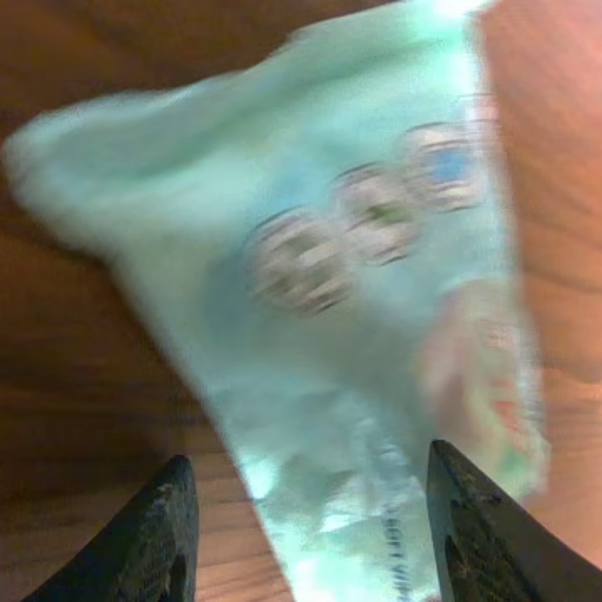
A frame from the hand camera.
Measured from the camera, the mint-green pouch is 10.1 cm away.
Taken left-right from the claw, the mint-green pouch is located 0.3 cm left.
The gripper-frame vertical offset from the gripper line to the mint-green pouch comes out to 4.7 cm up.
